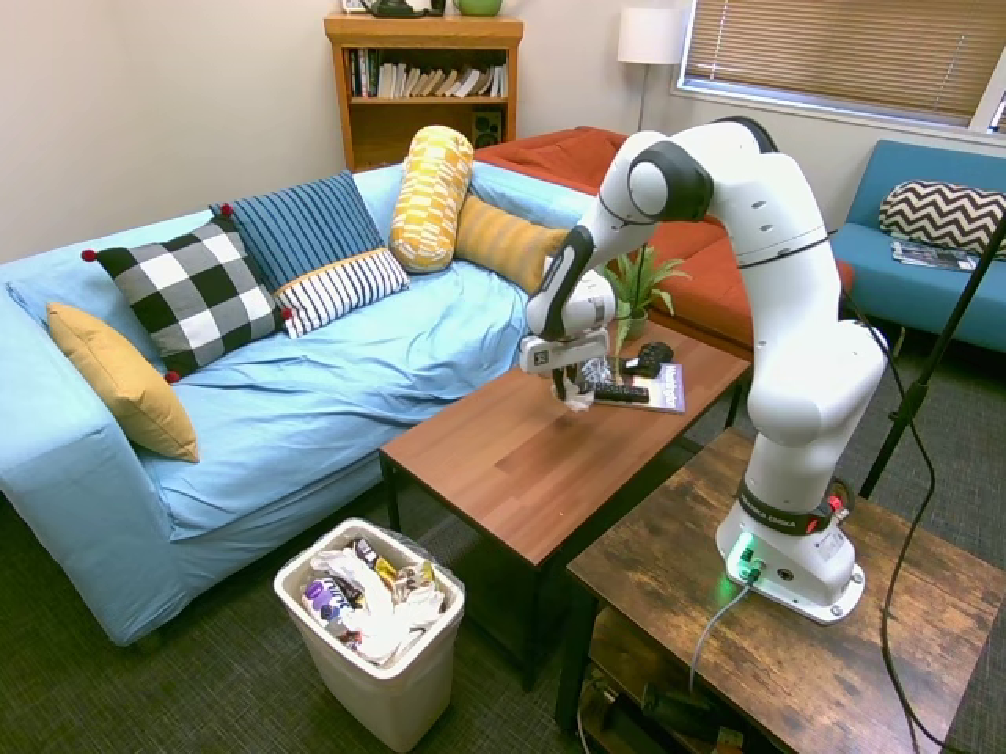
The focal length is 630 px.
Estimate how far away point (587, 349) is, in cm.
132.3
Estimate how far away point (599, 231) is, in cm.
97.2
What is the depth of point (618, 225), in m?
0.955
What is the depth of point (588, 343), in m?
1.317
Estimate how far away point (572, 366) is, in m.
1.341
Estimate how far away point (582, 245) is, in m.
0.986
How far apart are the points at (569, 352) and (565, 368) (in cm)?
4.5
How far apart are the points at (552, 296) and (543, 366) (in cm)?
25.7
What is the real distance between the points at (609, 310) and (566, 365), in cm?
21.4
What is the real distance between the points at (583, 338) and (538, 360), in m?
0.109
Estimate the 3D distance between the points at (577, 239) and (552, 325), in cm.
17.0
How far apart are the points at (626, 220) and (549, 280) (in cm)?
17.8
